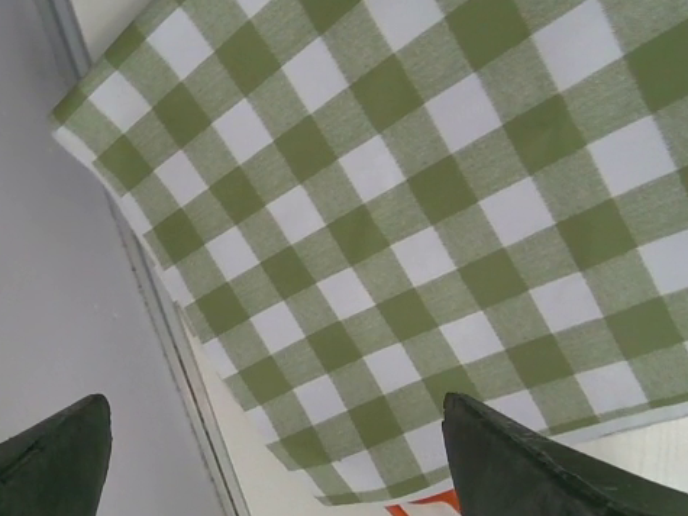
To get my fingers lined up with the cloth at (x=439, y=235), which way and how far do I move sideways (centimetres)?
right 8.0
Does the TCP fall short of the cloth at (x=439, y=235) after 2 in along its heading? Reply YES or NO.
YES
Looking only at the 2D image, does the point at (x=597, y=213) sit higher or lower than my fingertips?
higher
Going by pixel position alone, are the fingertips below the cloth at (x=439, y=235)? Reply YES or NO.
YES
